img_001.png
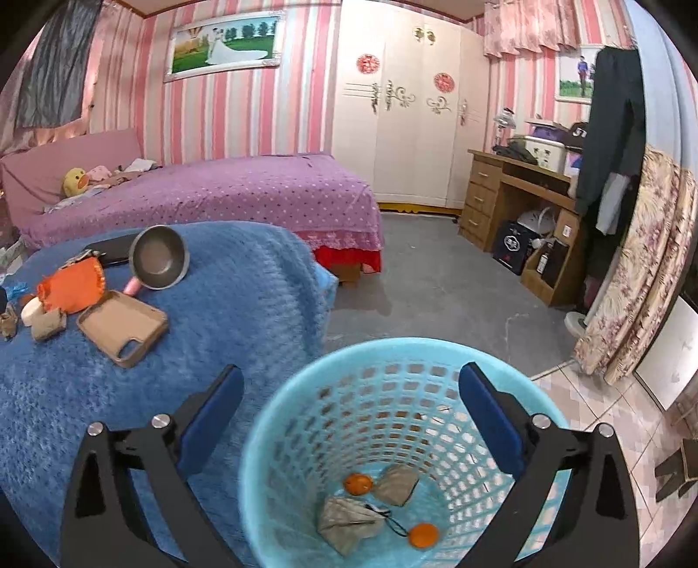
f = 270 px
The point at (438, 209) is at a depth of 253.7 cm.
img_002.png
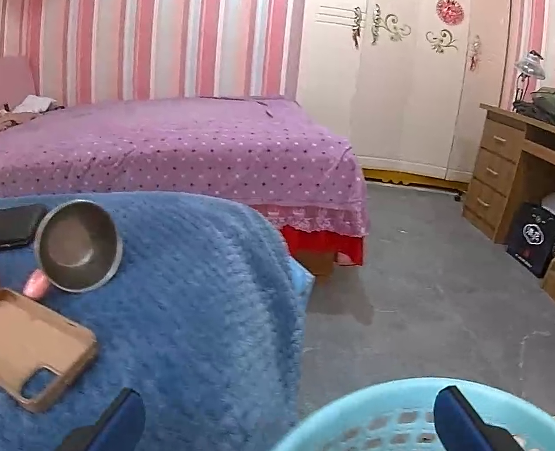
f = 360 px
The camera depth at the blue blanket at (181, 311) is 25.9 cm.
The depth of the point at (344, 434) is 19.5 cm.
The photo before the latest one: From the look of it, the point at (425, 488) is 29.0 cm from the camera.
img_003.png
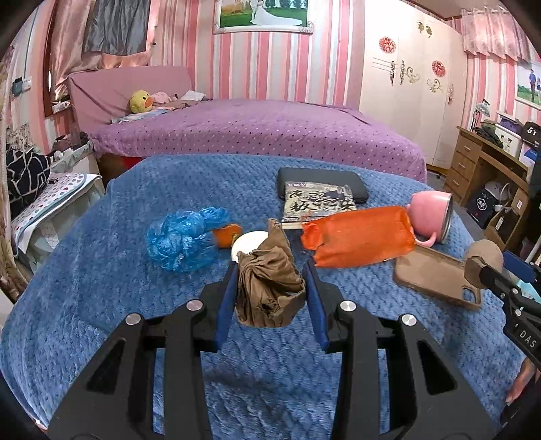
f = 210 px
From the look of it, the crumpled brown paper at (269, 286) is 9.8 cm from the camera.
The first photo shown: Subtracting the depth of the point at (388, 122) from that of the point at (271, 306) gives -175.1 cm.
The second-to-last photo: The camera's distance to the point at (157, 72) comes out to 262.1 cm.
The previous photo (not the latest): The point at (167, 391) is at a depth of 19.3 cm.
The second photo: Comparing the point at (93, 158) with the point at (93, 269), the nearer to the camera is the point at (93, 269).
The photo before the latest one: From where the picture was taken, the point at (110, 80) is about 259.0 cm away.
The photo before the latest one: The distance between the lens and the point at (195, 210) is 41.1 cm.
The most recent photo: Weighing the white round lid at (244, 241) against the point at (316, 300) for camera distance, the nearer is the point at (316, 300).
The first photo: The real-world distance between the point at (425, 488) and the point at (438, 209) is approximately 260.7 cm.
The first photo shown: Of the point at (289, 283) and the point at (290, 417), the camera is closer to the point at (290, 417).
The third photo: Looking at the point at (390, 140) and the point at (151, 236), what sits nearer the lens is the point at (151, 236).
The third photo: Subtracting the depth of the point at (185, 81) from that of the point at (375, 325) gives -218.1 cm.
